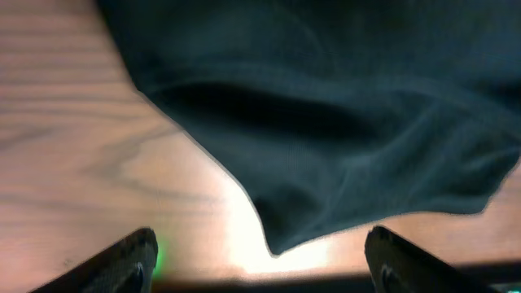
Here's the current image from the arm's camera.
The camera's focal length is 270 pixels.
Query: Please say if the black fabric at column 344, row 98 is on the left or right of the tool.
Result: right
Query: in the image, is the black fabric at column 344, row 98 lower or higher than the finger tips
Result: higher
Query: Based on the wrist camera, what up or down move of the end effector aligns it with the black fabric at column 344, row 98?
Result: 3.8 cm up
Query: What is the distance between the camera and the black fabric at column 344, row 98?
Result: 12.3 cm
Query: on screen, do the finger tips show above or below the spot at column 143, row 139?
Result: below
